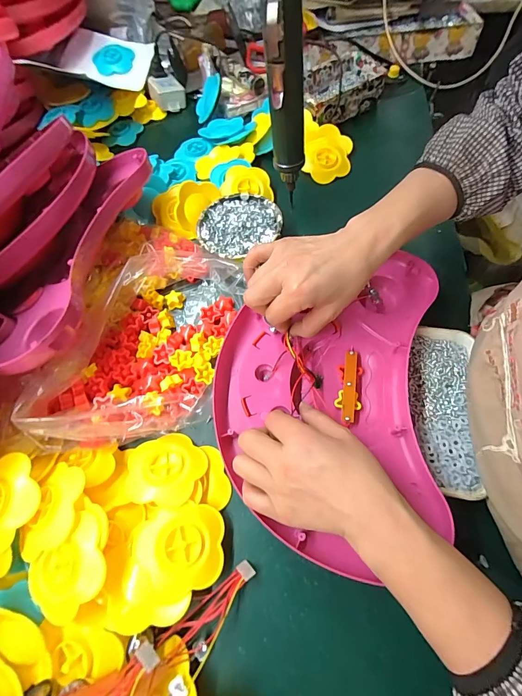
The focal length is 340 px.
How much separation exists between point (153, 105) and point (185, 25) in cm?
29.8

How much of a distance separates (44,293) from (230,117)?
1.569 feet

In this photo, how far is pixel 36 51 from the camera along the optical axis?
0.635 meters

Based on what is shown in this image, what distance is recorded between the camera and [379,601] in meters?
0.301

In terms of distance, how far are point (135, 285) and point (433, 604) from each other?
0.432 m

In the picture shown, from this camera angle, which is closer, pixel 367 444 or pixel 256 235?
pixel 367 444

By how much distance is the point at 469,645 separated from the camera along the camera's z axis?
8.45 inches

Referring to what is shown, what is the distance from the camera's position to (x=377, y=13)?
2.093 feet

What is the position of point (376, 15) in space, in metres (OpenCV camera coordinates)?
(0.220, -0.632, 0.638)

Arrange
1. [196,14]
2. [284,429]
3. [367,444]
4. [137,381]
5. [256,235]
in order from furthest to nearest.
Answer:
1. [196,14]
2. [256,235]
3. [137,381]
4. [367,444]
5. [284,429]

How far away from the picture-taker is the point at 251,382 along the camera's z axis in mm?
367

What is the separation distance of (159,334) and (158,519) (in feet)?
0.678

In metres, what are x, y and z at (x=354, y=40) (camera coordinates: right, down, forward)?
(0.175, -0.575, 0.629)

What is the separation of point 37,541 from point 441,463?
1.212 feet

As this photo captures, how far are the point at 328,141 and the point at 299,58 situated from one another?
214 millimetres

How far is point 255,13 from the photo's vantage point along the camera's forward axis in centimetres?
67.6

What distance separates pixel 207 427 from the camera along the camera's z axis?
0.387 m

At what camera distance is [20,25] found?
0.593 m

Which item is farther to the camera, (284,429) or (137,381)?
(137,381)

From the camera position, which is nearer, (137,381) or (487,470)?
(487,470)

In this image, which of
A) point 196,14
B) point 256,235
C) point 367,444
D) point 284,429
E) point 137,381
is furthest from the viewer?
point 196,14

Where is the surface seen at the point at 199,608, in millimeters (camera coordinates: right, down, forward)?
(-55, 234, 301)

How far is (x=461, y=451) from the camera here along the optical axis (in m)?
0.326
